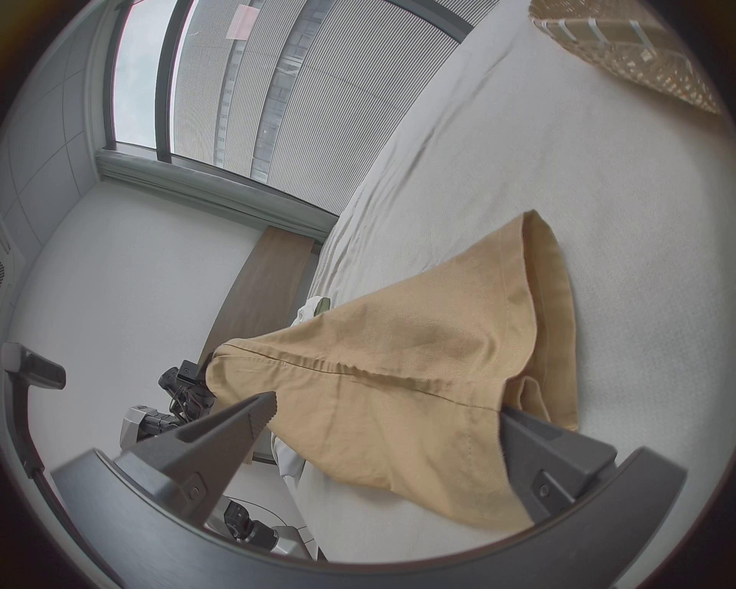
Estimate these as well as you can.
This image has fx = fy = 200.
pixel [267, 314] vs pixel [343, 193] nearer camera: Pixel [267, 314]
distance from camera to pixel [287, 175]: 121.5 centimeters
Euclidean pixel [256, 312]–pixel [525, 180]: 125.0 centimeters
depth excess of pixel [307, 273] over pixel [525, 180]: 123.6 centimeters
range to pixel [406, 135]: 54.1 centimeters
